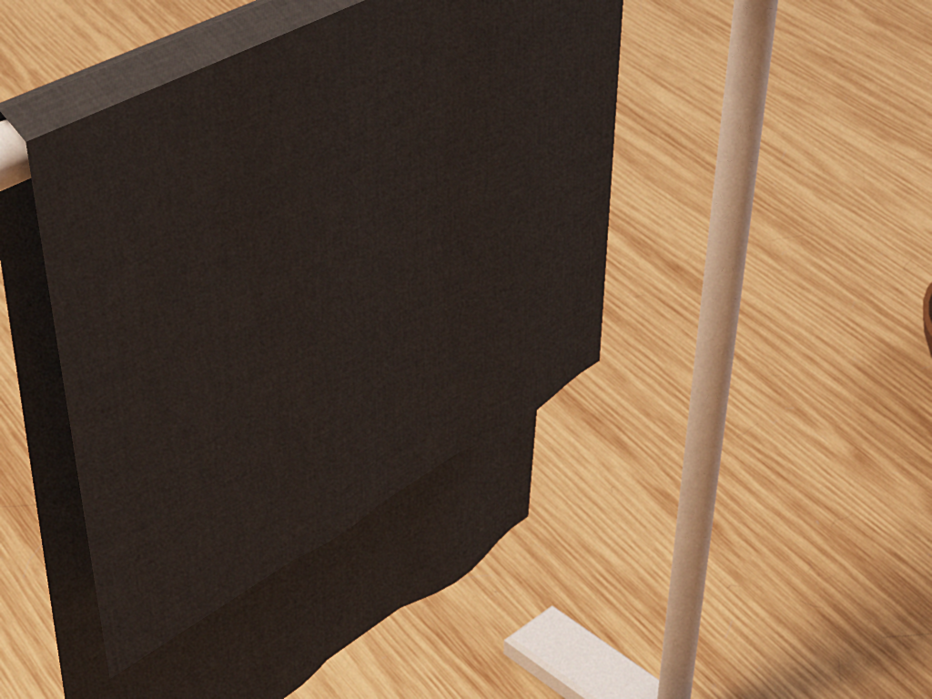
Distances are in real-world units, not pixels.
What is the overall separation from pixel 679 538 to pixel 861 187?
0.476 metres

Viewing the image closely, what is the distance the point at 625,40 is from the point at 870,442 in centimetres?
42.7

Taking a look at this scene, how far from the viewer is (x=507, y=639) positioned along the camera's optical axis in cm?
82.1

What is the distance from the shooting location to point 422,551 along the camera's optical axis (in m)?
0.617

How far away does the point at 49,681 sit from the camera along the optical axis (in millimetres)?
812

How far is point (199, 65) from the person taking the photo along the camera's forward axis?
1.399ft

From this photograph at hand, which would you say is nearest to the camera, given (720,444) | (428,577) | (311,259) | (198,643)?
(311,259)

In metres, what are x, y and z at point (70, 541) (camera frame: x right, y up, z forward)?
(-0.101, -0.049, 0.491)

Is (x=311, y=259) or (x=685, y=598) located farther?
(x=685, y=598)

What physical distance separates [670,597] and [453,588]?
0.483 ft

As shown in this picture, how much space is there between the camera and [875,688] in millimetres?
817

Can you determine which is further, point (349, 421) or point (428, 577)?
point (428, 577)

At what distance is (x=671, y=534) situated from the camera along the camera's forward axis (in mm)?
892

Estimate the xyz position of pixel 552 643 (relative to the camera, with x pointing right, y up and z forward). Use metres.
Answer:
(0.037, -0.124, 0.818)

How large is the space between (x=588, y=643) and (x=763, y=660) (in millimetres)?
77

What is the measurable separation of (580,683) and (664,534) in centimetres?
11.5

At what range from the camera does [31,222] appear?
1.424 ft

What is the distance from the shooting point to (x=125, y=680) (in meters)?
0.533

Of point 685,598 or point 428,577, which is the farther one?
point 685,598

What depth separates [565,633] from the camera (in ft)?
2.700

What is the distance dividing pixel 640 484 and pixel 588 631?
4.47 inches

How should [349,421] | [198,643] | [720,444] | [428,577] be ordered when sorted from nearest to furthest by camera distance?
[349,421], [198,643], [428,577], [720,444]

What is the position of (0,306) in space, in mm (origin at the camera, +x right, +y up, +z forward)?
(-247, 23, 1027)
